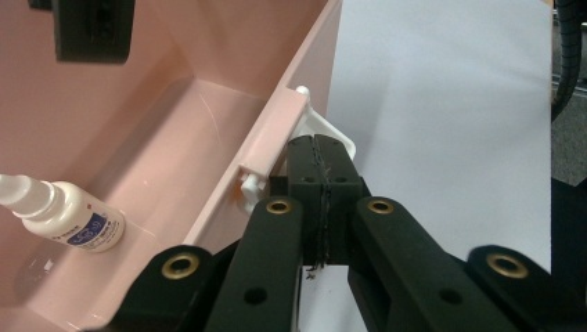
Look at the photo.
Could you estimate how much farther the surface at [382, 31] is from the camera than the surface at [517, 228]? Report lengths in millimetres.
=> 101 mm
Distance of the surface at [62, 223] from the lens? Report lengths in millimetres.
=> 158 mm
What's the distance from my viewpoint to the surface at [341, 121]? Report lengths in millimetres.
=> 250 mm
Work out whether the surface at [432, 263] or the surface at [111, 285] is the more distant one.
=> The surface at [111, 285]
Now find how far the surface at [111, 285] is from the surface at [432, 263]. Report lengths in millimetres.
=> 202 mm
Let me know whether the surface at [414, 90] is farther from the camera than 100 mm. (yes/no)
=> Yes
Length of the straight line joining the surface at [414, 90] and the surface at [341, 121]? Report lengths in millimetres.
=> 75 mm
